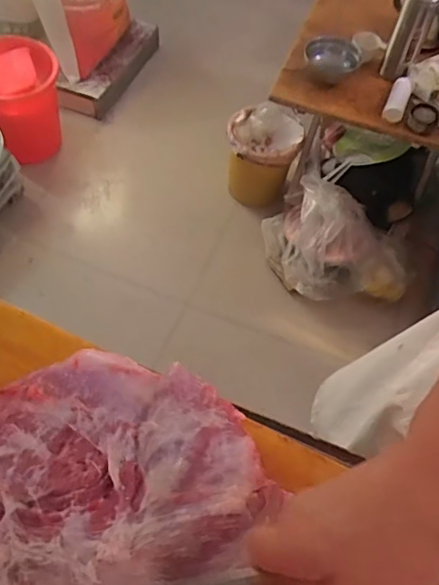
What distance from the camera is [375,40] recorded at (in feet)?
4.997

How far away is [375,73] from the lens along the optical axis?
1495mm

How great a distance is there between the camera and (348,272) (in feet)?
5.238

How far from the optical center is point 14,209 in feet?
5.609

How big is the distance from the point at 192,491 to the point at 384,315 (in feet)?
4.535

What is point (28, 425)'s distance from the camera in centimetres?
38.8

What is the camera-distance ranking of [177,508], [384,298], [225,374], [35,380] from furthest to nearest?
[384,298] > [225,374] > [35,380] > [177,508]

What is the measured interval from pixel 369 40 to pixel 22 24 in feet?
4.264

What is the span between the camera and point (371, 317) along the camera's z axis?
1629 mm

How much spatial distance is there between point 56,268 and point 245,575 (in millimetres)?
1433

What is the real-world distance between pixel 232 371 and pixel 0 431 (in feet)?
3.735

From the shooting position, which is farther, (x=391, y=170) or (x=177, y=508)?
(x=391, y=170)

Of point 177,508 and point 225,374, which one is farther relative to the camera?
point 225,374

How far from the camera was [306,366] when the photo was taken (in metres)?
1.546

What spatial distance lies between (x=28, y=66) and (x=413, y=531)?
5.937ft

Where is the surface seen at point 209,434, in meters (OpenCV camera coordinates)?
(-0.008, 0.115, 0.409)

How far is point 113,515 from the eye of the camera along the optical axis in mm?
370

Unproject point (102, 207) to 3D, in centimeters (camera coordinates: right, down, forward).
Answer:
(-40.6, -29.5, 178.9)

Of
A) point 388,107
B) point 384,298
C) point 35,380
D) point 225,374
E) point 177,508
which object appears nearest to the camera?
point 177,508

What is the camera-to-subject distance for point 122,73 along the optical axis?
6.948 feet

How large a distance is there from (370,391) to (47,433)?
40.5cm

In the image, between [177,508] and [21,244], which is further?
[21,244]

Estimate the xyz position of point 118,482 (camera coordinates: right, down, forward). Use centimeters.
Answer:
(-7.9, 14.8, 38.8)
